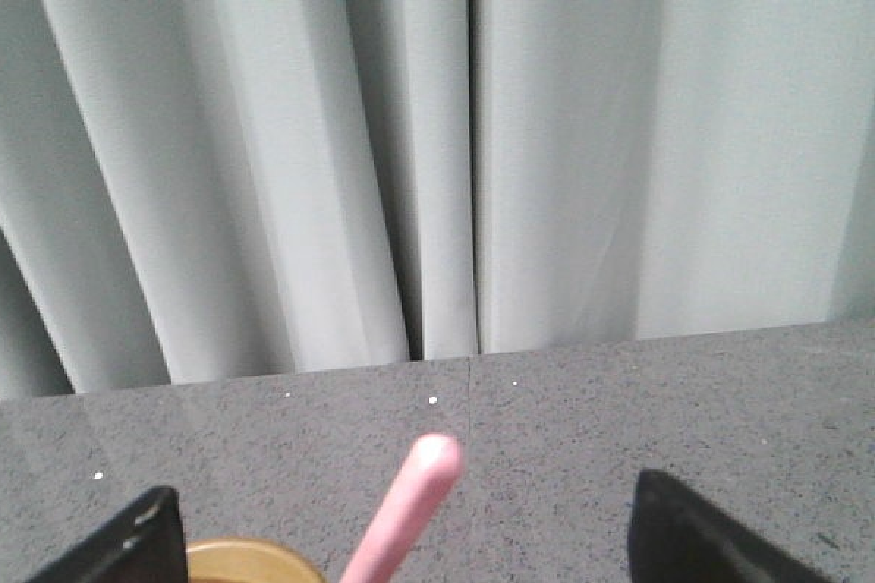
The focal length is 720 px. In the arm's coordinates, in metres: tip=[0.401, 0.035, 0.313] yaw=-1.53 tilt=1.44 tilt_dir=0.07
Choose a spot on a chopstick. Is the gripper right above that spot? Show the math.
Chopstick: at (378, 563)
Spot straight below the gripper: (419, 532)
Gap right in the picture ≈ -0.011 m
Gap up in the picture ≈ 0.011 m, after correcting for the viewing angle (in raw pixels, the point is below the landing spot)
Picture right, in the arm's axes = (cos(yaw), sin(yaw)) = (cos(-1.53), sin(-1.53)) = (0.041, -0.999)
Picture up, in the arm's axes = (-sin(yaw), cos(yaw)) = (0.999, 0.041)
Move = gap right × picture right + gap up × picture up = -0.011 × (0.041, -0.999) + 0.011 × (0.999, 0.041) = (0.011, 0.011) m
Goal = tip + move = (0.401, 0.035) + (0.011, 0.011) = (0.412, 0.046) m
Distance to move = √(0.011² + 0.011²) = 0.016 m
Lined up (within 0.02 m)? 0.016 < 0.02, so yes
